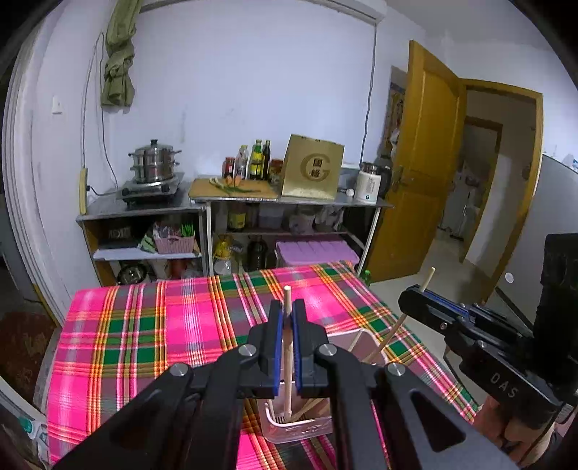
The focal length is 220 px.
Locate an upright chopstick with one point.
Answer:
(288, 361)

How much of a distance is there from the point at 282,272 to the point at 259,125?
1.10 metres

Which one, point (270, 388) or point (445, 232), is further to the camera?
point (445, 232)

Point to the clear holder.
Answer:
(299, 426)

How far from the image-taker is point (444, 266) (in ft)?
7.25

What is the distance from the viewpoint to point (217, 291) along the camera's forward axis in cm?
49.4

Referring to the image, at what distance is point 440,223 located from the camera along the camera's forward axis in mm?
2970

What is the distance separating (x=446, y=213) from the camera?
290.8cm

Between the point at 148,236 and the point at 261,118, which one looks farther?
the point at 261,118

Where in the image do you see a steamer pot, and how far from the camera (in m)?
(155,161), 0.928 m

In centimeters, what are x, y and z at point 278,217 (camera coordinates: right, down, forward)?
(-4.8, -20.8, 149.2)

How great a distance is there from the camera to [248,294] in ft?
1.65

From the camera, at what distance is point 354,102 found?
1.32 m

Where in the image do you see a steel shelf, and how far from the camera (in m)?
[144,209], 0.877 m

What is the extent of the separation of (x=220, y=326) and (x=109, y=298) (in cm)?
28.9

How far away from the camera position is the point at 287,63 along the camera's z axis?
108.2cm

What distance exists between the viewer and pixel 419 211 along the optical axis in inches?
60.68

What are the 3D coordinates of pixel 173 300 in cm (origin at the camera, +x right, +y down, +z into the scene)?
(-25.0, 11.6, 44.2)

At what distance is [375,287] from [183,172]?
1.65m

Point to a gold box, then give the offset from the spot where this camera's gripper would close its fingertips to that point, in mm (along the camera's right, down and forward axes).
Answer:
(312, 167), offset (132, -436, 925)

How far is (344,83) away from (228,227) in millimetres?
1320

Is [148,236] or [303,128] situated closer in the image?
[148,236]
